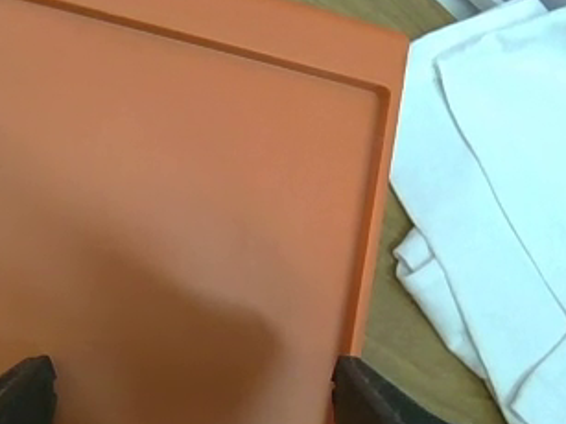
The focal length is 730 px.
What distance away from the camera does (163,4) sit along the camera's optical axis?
0.151 m

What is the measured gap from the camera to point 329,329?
0.167 m

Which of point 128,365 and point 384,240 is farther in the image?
point 384,240

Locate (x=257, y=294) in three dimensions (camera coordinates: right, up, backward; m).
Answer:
(-0.006, -0.018, -0.161)

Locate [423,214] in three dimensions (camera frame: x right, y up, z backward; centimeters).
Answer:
(6.4, -0.2, -34.5)

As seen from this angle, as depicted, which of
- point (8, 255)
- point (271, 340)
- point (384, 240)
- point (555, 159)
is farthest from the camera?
point (555, 159)

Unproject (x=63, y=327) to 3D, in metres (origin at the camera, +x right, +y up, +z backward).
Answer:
(-0.045, -0.024, -0.145)

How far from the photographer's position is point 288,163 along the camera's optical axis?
164mm

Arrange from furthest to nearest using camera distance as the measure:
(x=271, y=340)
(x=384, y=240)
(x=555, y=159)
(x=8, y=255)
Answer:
1. (x=555, y=159)
2. (x=384, y=240)
3. (x=271, y=340)
4. (x=8, y=255)

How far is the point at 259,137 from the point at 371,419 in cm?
7.1

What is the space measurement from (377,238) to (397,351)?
0.187 metres

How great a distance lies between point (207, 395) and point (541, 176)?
0.258 meters

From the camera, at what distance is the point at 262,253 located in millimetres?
161

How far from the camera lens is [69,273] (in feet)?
0.478

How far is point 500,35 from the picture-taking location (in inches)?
13.89

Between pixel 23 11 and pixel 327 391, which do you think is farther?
pixel 327 391

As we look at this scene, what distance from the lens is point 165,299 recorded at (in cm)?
15.3

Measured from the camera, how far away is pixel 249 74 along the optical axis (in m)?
0.161

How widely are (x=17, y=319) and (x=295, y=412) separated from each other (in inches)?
2.58

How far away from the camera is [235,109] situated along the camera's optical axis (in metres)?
0.159

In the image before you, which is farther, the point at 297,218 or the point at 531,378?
the point at 531,378

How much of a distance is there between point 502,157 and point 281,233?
8.86 inches

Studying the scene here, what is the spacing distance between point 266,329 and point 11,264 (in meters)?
0.057
